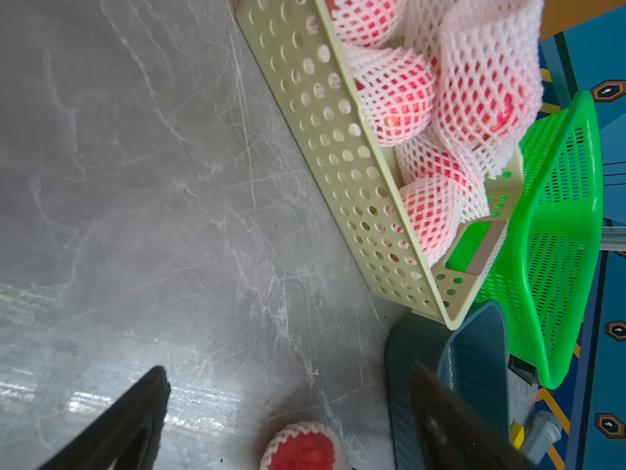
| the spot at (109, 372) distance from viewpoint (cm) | 14.7 |
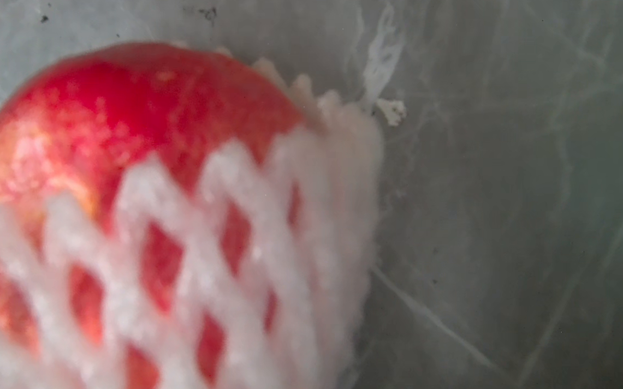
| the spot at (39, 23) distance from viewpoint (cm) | 8.8 |
